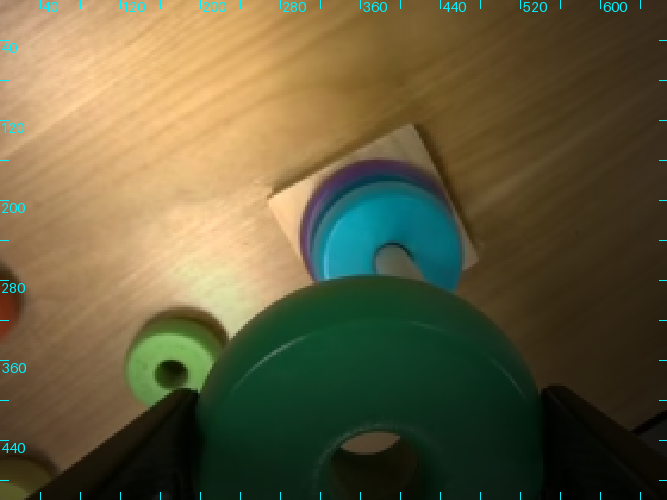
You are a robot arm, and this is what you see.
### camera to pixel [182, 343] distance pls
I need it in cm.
About 28.7 centimeters.

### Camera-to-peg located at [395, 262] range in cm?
About 20.3 centimeters.

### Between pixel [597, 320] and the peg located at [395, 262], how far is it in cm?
About 18.2 centimeters.

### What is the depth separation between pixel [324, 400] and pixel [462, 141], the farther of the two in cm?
About 20.5 centimeters.

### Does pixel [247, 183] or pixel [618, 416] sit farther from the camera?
Pixel [618, 416].

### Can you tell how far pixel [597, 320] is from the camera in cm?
About 31.7 centimeters.

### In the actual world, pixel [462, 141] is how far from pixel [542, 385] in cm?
About 16.1 centimeters.

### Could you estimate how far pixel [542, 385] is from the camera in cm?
About 32.6 centimeters.

